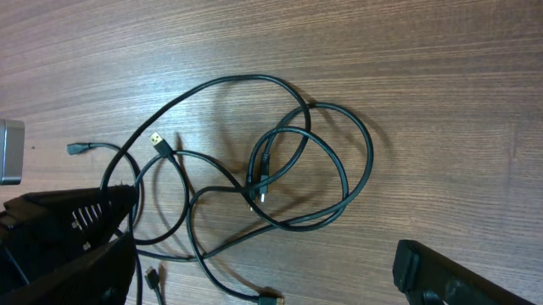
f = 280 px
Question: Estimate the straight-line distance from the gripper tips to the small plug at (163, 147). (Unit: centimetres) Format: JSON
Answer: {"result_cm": 27.6}

